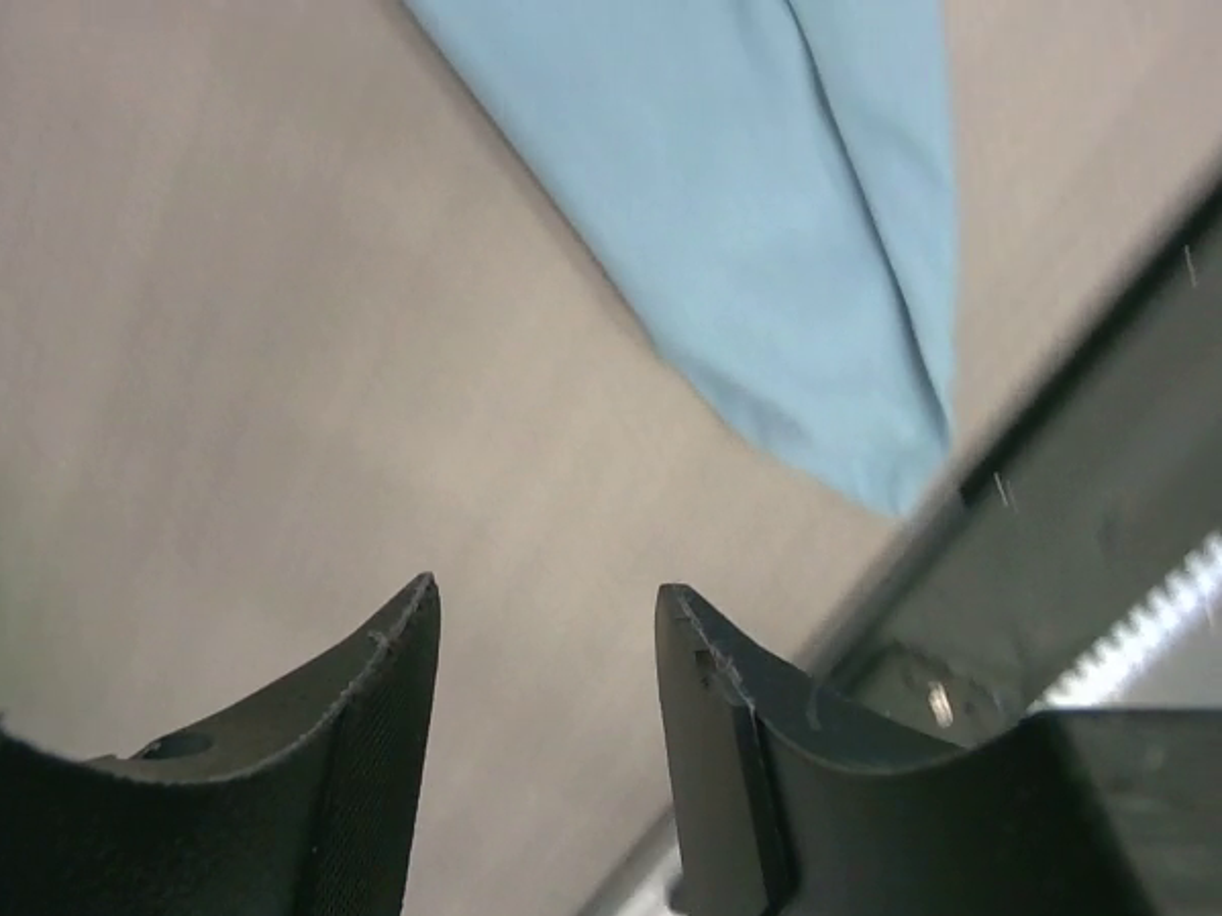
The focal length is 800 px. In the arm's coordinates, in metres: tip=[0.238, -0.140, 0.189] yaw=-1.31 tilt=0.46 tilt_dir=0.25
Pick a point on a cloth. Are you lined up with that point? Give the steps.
Cloth: at (747, 158)
Going straight down, the gripper lands at: (552, 357)
Error right in the image ≈ 0.067 m
Error up in the image ≈ 0.073 m
Image right, in the arm's axes = (cos(yaw), sin(yaw)) = (cos(-1.31), sin(-1.31)) = (0.258, -0.966)
Image up, in the arm's axes = (-sin(yaw), cos(yaw)) = (0.966, 0.258)
Move = error right · image right + error up · image up = 0.067 · (0.258, -0.966) + 0.073 · (0.966, 0.258) = (0.088, -0.046) m
Target = tip + move = (0.238, -0.140) + (0.088, -0.046) = (0.326, -0.186) m
Length of the move = √(0.088² + (-0.046)²) = 0.099 m
Lined up (within 0.02 m)? 0.099 ≥ 0.02, so no
